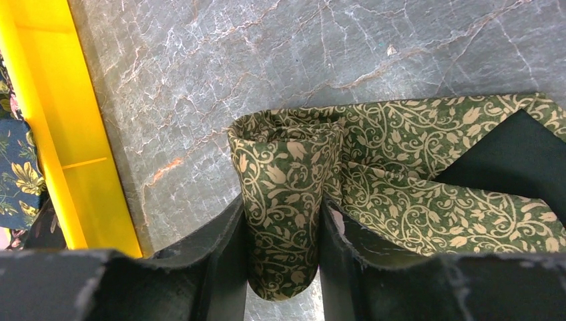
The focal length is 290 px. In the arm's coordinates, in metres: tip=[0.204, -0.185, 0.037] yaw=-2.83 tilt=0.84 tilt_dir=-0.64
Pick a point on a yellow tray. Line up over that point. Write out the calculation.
Yellow tray: at (40, 46)
Spot straight below the gripper: (310, 182)
Gap right in the image ≈ -0.246 m
Gap up in the image ≈ 0.094 m
Image right, in the arm's axes = (cos(yaw), sin(yaw)) = (cos(-2.83), sin(-2.83)) = (-0.952, -0.307)
Image up, in the arm's axes = (-sin(yaw), cos(yaw)) = (0.307, -0.952)
Move = gap right * image right + gap up * image up = -0.246 * (-0.952, -0.307) + 0.094 * (0.307, -0.952) = (0.263, -0.014) m
New position = tip + move = (0.204, -0.185) + (0.263, -0.014) = (0.467, -0.199) m
Distance to move = sqrt(0.263^2 + (-0.014)^2) = 0.263 m
Lined up before moving (within 0.02 m)? 0.263 >= 0.02, so no
